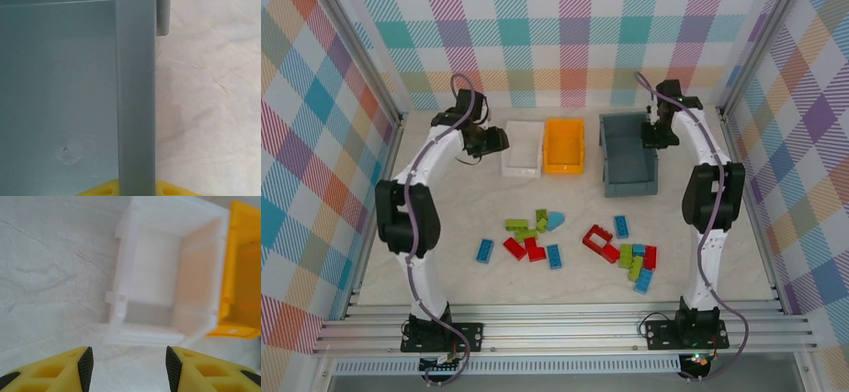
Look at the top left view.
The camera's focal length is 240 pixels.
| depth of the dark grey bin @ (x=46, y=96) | 19.0 cm |
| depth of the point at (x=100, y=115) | 18.8 cm |
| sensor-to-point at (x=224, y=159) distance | 18.6 cm |
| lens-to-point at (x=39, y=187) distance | 20.3 cm |
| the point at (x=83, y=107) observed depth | 18.9 cm |
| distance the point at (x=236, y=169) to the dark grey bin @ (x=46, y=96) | 16.2 cm |
